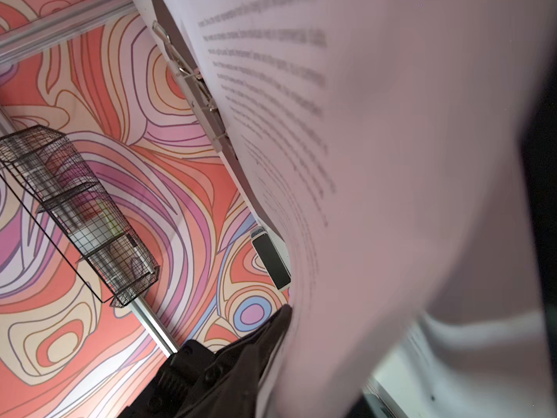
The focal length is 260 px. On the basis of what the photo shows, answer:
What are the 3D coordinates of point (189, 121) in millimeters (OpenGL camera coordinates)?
(-232, 215, -691)

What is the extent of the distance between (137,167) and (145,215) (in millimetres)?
115

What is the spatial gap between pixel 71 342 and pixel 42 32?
68.5cm

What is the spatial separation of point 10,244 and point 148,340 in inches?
15.22

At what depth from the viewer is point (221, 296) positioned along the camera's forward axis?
2.505 ft

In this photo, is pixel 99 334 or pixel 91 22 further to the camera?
pixel 99 334

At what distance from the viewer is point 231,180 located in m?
0.734

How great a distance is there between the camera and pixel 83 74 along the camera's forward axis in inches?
24.69

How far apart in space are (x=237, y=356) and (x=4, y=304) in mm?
794

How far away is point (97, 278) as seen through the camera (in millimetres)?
678

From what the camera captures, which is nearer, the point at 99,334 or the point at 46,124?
the point at 46,124

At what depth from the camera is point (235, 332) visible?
2.578 ft

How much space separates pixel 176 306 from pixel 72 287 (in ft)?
0.820

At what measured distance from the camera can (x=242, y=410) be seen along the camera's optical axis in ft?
0.213

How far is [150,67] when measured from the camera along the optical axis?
65.7cm

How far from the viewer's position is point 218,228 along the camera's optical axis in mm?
741

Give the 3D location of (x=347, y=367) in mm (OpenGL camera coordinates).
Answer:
(20, -43, -75)

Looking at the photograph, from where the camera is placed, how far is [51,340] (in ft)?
2.197

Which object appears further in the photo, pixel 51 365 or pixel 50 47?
pixel 51 365

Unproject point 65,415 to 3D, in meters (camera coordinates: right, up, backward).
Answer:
(-0.554, -0.506, -0.696)

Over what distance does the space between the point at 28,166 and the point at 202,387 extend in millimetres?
691
